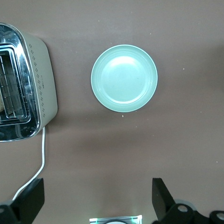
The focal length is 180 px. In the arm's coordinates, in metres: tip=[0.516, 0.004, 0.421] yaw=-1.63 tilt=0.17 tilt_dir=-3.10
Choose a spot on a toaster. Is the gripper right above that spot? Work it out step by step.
Toaster: at (40, 86)
Where the gripper would land: (104, 98)
Offset right in the picture ≈ -0.147 m
Offset up in the picture ≈ 0.056 m
Picture right, in the arm's axes = (cos(yaw), sin(yaw)) = (cos(-1.63), sin(-1.63)) = (-0.059, -0.998)
Picture up, in the arm's axes = (-sin(yaw), cos(yaw)) = (0.998, -0.059)
Move = offset right * picture right + offset up * picture up = -0.147 * (-0.059, -0.998) + 0.056 * (0.998, -0.059) = (0.065, 0.143) m
Goal = tip + move = (0.516, 0.004) + (0.065, 0.143) = (0.581, 0.147) m
Distance to move = sqrt(0.065^2 + 0.143^2) = 0.157 m
Lined up (within 0.02 m)? 0.157 >= 0.02, so no
